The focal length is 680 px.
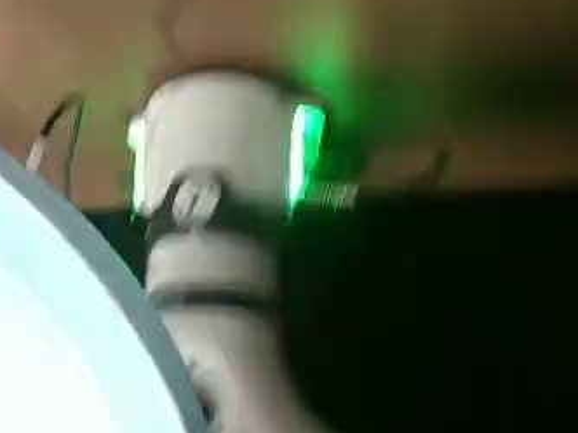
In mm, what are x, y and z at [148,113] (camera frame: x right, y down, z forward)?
(-129, -94, 618)

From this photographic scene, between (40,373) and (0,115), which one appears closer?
(40,373)

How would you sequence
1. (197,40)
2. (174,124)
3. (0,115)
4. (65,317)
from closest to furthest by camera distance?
(65,317), (197,40), (174,124), (0,115)

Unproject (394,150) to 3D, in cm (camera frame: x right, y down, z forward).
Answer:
(10.3, -6.5, 67.8)

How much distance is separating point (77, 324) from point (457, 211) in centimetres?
60.7

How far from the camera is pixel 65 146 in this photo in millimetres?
697

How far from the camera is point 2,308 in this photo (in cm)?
14.8

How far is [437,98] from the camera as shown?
0.60m

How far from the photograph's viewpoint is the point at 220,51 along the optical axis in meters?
0.55

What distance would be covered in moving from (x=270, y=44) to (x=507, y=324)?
341 mm

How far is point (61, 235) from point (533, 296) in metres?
0.60

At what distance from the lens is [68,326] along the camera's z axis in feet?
0.46

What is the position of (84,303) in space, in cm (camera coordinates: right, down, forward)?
(-4.1, 1.7, 13.1)

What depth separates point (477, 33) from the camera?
20.63 inches

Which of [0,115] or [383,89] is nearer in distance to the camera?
[383,89]

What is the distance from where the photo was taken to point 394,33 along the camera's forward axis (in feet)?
1.73

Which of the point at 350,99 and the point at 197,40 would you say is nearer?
the point at 197,40

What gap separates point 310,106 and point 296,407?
0.869 feet

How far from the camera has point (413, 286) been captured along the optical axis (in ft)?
2.22

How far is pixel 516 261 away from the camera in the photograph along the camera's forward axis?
2.199ft

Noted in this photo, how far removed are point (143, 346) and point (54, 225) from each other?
28 millimetres

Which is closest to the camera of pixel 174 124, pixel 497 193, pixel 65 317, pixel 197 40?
pixel 65 317

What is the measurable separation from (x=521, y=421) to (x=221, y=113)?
1.243ft
